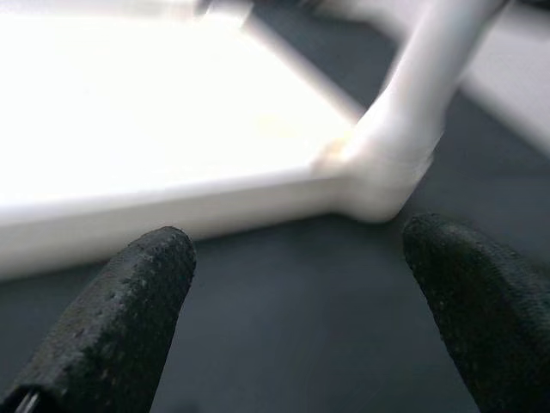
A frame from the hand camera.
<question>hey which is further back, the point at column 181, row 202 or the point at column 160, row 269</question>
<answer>the point at column 181, row 202</answer>
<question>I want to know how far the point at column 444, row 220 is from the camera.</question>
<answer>9.1 centimeters</answer>
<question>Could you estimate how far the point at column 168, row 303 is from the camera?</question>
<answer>8.0 centimeters</answer>
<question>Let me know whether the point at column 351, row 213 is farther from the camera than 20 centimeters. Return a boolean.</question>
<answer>true</answer>
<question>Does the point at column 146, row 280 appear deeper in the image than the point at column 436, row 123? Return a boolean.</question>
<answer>false</answer>
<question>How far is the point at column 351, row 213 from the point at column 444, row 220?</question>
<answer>14.6 centimeters</answer>
